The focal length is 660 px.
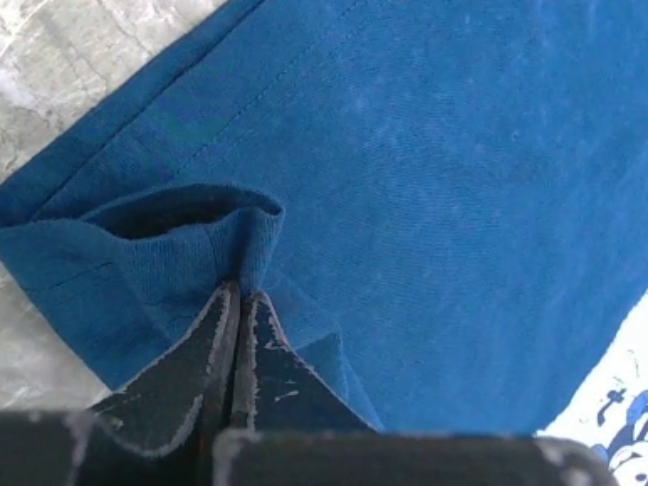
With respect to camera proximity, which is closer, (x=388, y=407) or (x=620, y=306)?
(x=388, y=407)

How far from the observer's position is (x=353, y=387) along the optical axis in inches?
9.58

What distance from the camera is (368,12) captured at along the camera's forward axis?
194 mm

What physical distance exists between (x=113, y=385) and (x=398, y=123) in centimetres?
12.0

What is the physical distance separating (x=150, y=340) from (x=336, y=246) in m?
0.07

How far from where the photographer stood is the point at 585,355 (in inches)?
13.56

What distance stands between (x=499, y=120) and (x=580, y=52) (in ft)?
0.16

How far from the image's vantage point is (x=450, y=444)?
0.03m

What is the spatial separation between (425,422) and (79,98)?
0.19 m

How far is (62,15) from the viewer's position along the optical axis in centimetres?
14.4

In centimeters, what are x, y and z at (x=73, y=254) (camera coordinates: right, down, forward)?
(-6.1, 0.3, 15.5)

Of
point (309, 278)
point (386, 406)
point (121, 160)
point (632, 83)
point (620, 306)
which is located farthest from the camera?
point (620, 306)

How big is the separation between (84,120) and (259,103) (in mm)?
49

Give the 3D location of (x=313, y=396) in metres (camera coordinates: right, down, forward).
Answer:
(-0.002, 0.020, 0.088)

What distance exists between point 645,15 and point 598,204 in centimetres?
8.1

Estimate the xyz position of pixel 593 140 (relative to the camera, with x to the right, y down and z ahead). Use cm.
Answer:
(11.2, -4.3, 28.1)

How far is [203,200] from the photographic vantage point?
17.1 centimetres

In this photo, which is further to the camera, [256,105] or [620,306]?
[620,306]

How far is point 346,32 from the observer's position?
0.19 metres

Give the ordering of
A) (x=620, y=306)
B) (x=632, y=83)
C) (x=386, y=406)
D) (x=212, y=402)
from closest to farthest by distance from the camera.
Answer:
(x=212, y=402), (x=386, y=406), (x=632, y=83), (x=620, y=306)

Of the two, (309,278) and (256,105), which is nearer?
(256,105)

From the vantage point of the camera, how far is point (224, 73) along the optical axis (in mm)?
173

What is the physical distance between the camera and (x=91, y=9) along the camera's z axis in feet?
0.48
